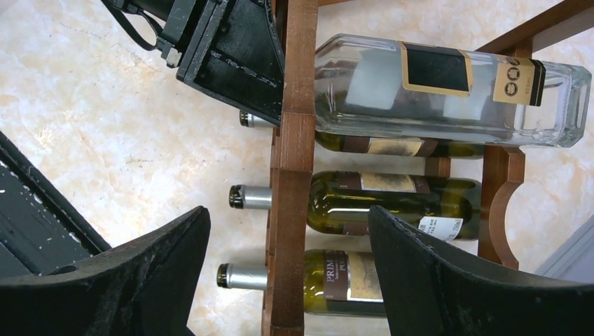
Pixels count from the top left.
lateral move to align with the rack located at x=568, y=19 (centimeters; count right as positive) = 19.0
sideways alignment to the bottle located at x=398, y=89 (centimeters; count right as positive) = 7.5
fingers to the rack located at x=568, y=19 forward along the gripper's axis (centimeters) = 13.1
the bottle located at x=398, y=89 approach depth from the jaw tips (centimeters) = 9.8
